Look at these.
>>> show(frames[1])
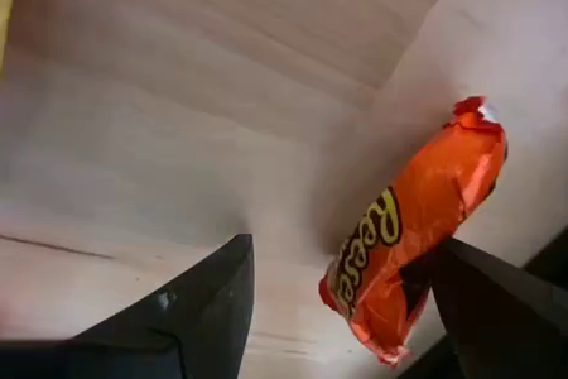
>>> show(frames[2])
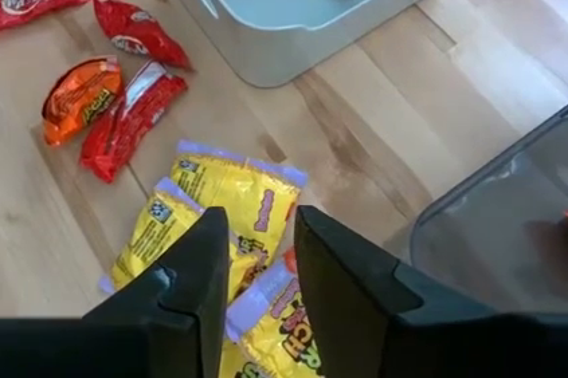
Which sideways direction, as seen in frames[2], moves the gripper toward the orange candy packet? left
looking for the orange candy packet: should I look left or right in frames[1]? right
